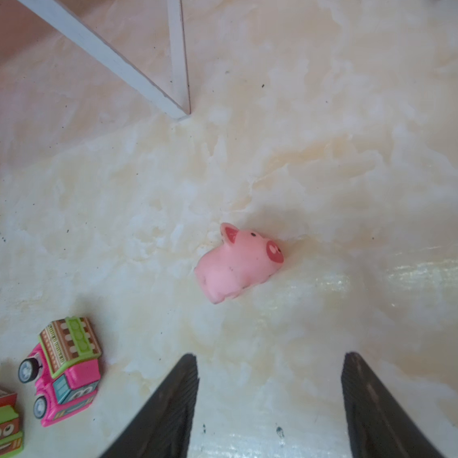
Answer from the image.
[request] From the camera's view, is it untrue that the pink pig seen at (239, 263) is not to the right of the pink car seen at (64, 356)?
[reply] yes
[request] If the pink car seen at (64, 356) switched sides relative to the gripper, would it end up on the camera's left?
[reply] no
